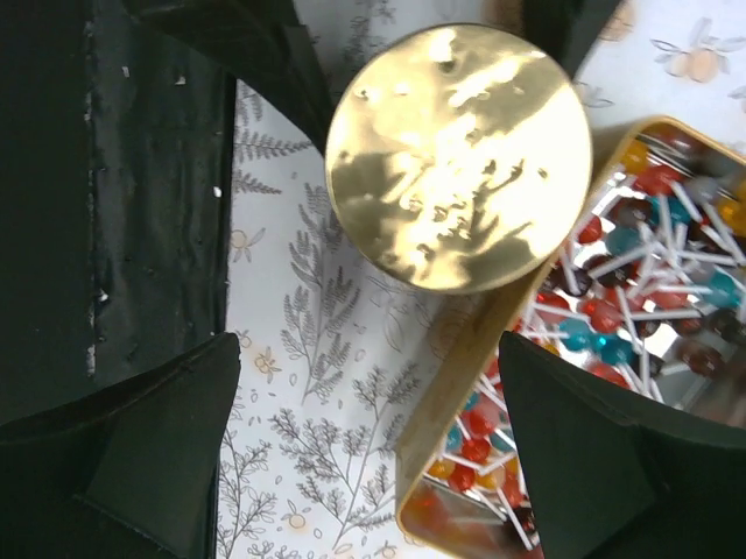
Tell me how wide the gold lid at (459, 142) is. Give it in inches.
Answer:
About 3.2 in.
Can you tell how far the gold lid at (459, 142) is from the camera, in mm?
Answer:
About 140 mm.
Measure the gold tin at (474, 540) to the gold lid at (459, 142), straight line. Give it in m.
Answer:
0.193 m
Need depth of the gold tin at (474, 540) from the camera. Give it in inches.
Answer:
I'd estimate 8.9 in.
